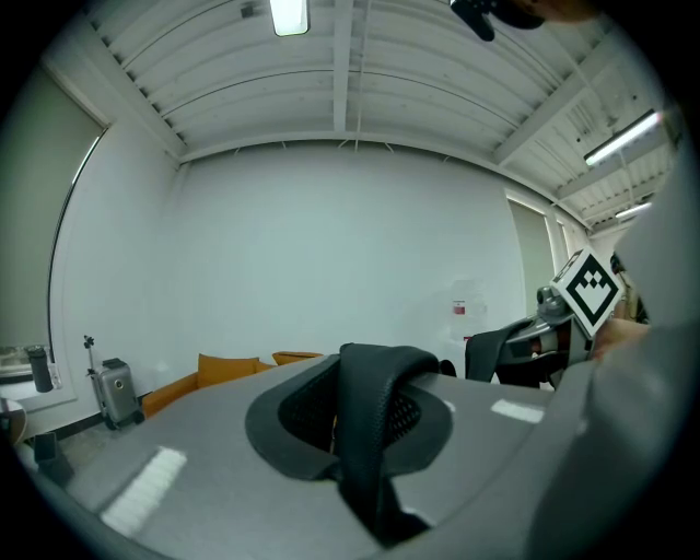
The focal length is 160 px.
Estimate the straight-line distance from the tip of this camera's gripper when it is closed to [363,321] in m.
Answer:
1.14

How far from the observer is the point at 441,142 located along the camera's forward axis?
1318 millimetres

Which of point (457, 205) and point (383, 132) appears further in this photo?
point (457, 205)

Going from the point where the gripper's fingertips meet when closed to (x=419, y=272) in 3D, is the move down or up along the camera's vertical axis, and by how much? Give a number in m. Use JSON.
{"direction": "up", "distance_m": 0.096}

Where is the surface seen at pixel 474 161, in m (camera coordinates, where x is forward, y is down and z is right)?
(1.388, -1.349, 1.454)

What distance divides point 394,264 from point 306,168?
3.897 feet

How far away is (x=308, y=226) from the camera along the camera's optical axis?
1285mm

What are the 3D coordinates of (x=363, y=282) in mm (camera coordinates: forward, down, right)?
(1254, 36, 119)

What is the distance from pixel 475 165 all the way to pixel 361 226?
1.83 m

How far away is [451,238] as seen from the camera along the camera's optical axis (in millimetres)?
1360

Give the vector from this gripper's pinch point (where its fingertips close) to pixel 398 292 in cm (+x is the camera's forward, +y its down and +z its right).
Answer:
(115.1, 6.1, 39.0)

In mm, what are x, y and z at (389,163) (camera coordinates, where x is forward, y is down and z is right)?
(1429, -1145, 418)

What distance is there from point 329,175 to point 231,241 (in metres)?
1.05

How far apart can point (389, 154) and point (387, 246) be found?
1.04 metres

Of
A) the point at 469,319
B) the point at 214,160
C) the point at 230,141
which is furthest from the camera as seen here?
the point at 214,160

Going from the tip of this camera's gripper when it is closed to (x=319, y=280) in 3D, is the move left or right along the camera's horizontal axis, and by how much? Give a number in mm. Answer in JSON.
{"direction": "left", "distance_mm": 221}

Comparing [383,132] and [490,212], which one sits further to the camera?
[490,212]

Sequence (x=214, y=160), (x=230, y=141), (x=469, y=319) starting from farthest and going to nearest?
(x=214, y=160), (x=230, y=141), (x=469, y=319)

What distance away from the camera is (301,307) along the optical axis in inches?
47.19

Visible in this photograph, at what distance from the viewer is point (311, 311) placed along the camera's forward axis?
120.0cm

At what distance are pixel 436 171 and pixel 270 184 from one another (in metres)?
1.69

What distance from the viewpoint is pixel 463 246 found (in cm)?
136.0

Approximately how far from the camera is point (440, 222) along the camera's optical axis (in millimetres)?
1374

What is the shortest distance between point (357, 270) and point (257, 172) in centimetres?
136.4

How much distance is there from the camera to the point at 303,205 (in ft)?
4.29

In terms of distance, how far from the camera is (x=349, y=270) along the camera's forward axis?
4.129 feet
